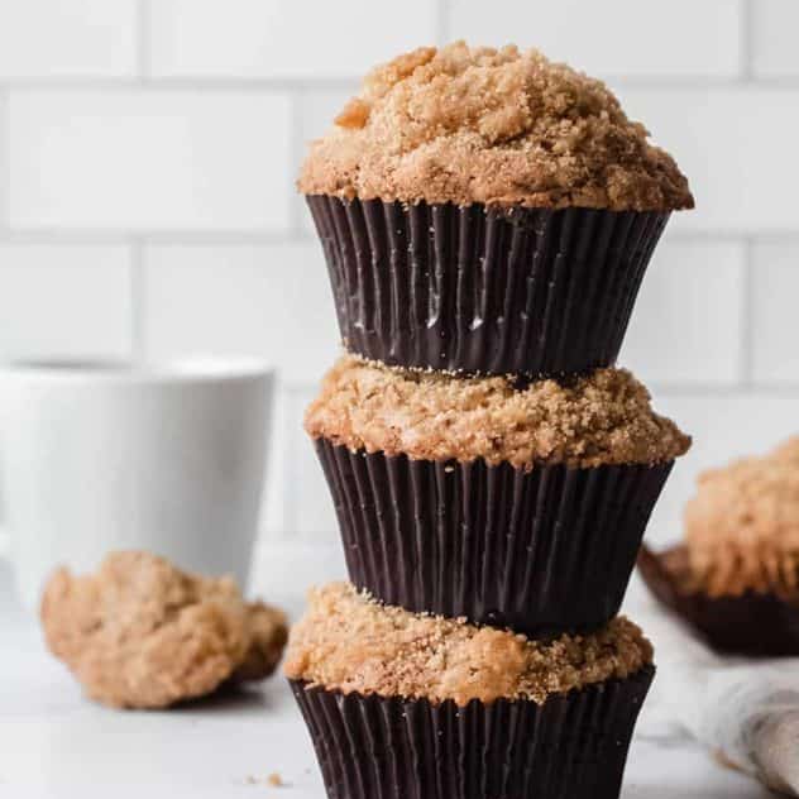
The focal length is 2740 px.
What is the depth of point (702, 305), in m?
0.88
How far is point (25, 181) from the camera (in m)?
0.89
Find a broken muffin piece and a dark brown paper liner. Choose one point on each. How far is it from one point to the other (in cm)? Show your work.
Broken muffin piece: at (157, 632), depth: about 66.2 cm
Dark brown paper liner: at (474, 769), depth: about 55.4 cm
Gap in the image plane: about 7.8 cm
Depth gap = 66.2 - 55.4 = 10.8 cm
Straight-line distance = sqrt(gap in the image plane^2 + depth gap^2) = sqrt(7.8^2 + 10.8^2) = 13.3 cm
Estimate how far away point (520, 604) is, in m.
0.55
